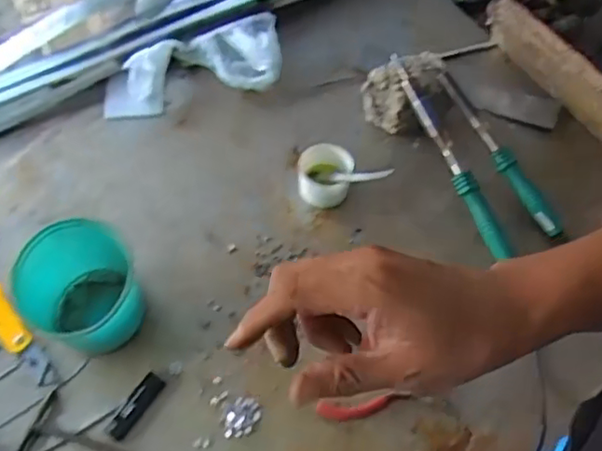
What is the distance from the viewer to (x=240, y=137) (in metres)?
0.858

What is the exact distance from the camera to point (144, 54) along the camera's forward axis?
84.6cm

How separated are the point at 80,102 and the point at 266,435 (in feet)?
1.749

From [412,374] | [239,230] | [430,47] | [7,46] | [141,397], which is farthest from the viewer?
[430,47]

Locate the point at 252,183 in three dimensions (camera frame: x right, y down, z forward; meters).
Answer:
(-0.066, -0.057, 0.825)

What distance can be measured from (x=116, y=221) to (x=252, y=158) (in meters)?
0.199

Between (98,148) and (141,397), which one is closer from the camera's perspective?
(141,397)

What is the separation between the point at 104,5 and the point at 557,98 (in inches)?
26.43

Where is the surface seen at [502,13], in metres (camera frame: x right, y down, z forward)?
(0.290, -0.305, 0.884)

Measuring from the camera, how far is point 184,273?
75.2 centimetres

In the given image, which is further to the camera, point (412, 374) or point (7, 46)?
point (7, 46)

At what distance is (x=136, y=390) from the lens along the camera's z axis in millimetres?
668

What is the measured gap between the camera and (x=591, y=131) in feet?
2.826

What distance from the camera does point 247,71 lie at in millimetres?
874

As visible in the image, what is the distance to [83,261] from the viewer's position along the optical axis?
0.705 meters

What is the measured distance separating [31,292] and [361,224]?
40.7 cm

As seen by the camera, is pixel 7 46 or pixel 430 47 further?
pixel 430 47

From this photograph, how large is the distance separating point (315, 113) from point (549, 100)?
33.6 centimetres

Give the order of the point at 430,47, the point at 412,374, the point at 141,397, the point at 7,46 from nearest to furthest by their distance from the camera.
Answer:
the point at 412,374 < the point at 141,397 < the point at 7,46 < the point at 430,47

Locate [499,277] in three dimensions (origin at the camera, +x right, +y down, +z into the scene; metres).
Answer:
(0.113, 0.029, 0.347)

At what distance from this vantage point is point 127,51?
2.902 feet

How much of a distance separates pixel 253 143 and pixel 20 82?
34.4cm

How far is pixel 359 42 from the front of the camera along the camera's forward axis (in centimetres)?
92.0
